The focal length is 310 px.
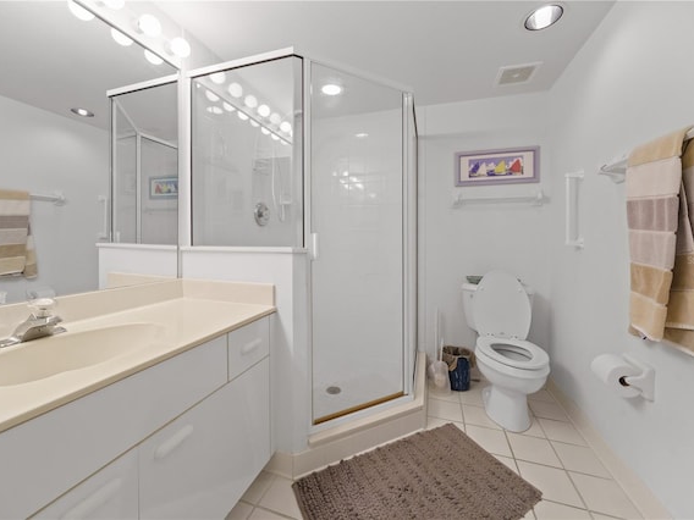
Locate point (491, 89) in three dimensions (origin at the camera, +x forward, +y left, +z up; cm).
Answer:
(230, -108, 127)

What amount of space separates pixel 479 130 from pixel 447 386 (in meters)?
2.01

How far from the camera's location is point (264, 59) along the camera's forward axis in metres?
1.46

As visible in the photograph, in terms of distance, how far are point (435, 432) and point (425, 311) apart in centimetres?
104

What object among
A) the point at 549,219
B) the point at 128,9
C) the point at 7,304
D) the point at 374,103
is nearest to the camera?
the point at 7,304

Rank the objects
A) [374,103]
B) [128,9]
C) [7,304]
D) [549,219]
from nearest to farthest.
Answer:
[7,304] → [128,9] → [374,103] → [549,219]

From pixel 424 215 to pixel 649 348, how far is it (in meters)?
1.61

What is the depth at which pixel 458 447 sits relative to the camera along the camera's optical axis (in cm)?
165

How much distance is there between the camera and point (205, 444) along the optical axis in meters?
0.96

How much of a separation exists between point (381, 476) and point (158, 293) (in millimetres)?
1361

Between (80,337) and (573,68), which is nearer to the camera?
(80,337)

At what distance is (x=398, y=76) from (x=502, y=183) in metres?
1.13

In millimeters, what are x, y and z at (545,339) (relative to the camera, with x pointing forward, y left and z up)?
(2377, -1516, -611)

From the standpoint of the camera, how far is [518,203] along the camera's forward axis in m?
2.41

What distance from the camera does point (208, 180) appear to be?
5.52 ft

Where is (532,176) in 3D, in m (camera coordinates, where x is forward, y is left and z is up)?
(2.38, -1.41, 0.64)

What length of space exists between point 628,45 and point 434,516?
2.22m

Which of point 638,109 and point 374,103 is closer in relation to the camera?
point 638,109

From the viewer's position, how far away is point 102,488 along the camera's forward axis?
649 millimetres

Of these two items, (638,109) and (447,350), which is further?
(447,350)

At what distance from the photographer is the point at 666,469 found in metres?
1.20

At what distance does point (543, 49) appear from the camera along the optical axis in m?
1.85

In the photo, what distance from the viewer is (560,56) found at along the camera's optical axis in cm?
192
